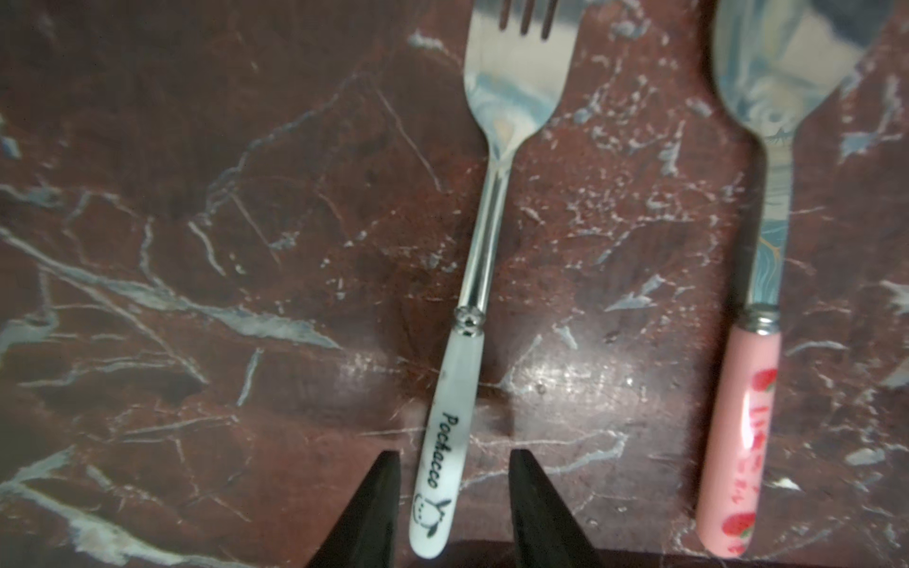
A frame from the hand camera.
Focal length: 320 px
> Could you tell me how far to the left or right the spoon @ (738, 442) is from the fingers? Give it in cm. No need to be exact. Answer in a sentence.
Taken left-right from the claw, the spoon @ (738, 442) is located 8 centimeters right.
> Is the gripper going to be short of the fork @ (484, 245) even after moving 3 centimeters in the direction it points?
no
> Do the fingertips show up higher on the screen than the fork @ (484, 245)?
No.
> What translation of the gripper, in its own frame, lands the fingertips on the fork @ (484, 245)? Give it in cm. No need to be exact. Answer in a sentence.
In the end effector's own frame, reaching the fork @ (484, 245) takes a move of 1 centimeter right, 6 centimeters up and 2 centimeters forward.
